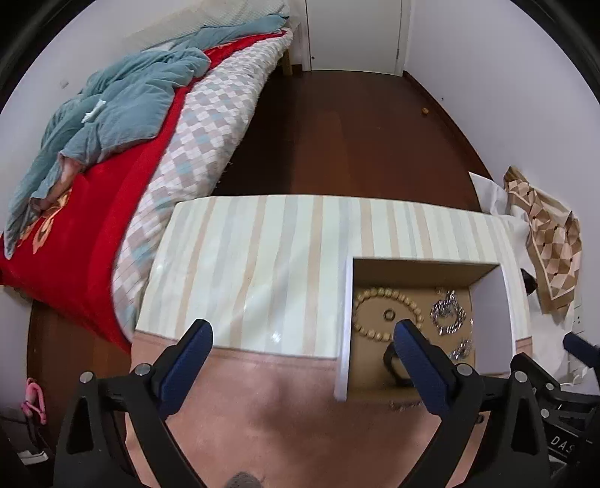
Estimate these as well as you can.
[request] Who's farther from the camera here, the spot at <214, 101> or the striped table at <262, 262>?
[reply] the spot at <214, 101>
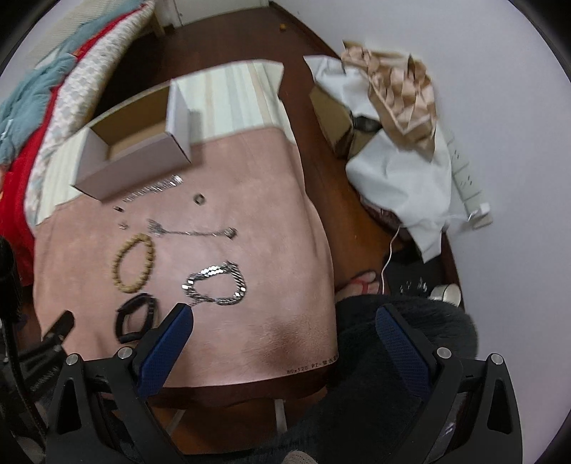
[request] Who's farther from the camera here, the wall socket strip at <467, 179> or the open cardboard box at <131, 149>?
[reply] the wall socket strip
